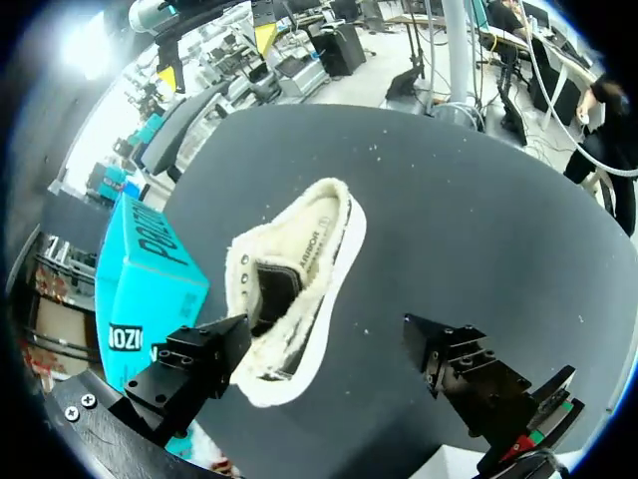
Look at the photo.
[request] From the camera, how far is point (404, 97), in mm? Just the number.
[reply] 838
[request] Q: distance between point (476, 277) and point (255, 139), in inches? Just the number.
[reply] 18.6
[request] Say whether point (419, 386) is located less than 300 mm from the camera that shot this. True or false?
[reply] true
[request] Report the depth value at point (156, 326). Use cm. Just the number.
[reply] 23.3
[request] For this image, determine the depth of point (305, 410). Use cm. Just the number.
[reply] 19.5
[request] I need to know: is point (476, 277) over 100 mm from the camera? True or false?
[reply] true
